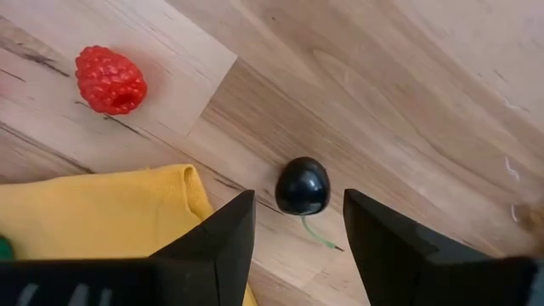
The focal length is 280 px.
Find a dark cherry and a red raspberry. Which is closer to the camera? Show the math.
Dark cherry: at (303, 184), depth ≈ 12.2 cm
Red raspberry: at (111, 80), depth ≈ 9.8 cm
Comparison: 9.8 < 12.2
Closer: red raspberry
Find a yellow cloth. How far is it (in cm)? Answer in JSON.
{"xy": [101, 212], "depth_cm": 12.7}
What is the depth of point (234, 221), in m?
0.077
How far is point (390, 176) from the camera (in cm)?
13.1
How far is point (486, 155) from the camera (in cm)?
12.5
